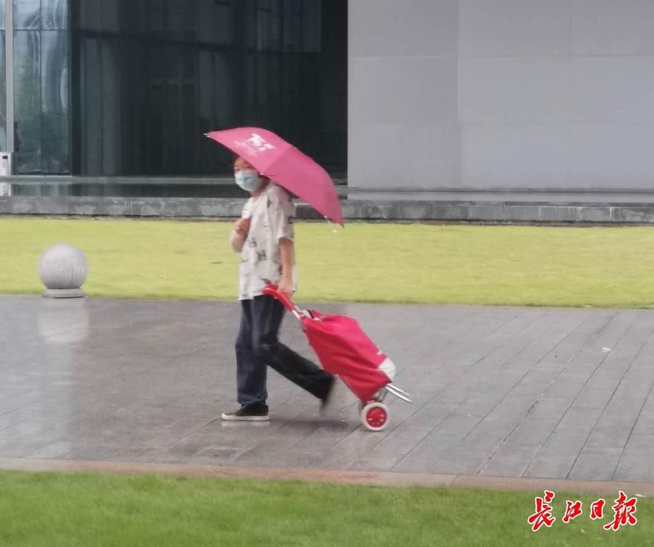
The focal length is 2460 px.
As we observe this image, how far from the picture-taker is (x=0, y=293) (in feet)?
91.5

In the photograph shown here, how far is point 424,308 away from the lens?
2569cm

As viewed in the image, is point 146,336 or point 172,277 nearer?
point 146,336

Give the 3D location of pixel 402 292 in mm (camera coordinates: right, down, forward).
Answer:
(869, 213, 28286)

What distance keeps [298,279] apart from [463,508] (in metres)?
19.1

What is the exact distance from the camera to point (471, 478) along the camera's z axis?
12.6m

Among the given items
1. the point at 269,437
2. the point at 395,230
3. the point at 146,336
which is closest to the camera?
the point at 269,437

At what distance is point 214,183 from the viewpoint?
7490 cm

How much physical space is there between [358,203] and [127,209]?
4863 millimetres

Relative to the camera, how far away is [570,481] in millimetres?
12429

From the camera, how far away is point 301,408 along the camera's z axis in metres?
16.3

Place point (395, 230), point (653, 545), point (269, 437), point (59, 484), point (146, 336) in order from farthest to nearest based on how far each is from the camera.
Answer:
point (395, 230)
point (146, 336)
point (269, 437)
point (59, 484)
point (653, 545)

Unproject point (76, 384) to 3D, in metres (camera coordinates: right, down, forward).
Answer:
(-1.81, 0.80, 17.79)

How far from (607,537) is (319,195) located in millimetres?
4560

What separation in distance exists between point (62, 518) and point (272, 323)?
163 inches

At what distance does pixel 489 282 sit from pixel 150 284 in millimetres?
4097

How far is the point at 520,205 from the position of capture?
45.2 m

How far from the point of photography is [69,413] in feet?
52.2

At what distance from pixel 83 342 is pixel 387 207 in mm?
24561

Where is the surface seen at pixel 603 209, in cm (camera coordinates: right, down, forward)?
(496, -114, 4424)

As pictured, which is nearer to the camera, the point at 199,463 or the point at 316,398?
the point at 199,463

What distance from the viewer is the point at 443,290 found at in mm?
28485

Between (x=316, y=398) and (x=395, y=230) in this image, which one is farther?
(x=395, y=230)
